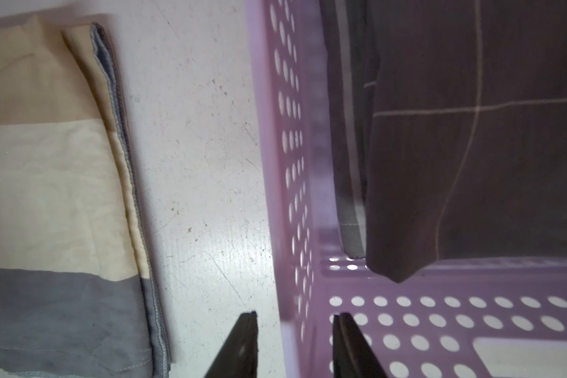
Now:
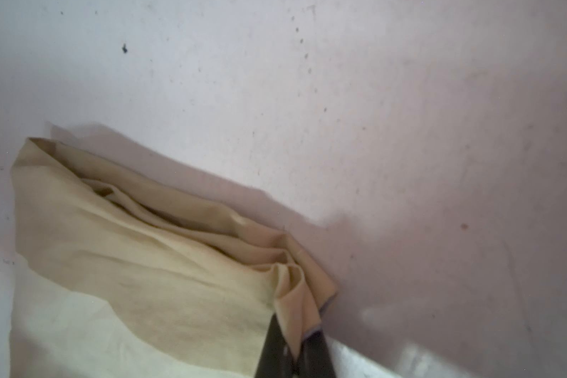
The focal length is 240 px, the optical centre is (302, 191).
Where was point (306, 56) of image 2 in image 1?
out of view
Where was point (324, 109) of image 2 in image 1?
out of view
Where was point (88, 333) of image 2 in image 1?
out of view
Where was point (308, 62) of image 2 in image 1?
out of view
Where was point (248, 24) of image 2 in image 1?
out of view
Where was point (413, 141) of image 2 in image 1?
out of view
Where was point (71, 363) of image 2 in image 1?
out of view
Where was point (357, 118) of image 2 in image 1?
out of view
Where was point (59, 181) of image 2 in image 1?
out of view
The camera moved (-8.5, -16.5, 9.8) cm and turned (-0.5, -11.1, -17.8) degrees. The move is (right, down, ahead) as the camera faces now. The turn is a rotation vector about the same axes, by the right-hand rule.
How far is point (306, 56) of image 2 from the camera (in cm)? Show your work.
Same point in image 1: out of view, so can't triangulate
Estimated depth ≈ 8.5 cm
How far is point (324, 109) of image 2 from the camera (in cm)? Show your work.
Same point in image 1: out of view, so can't triangulate
Estimated depth ≈ 8.5 cm
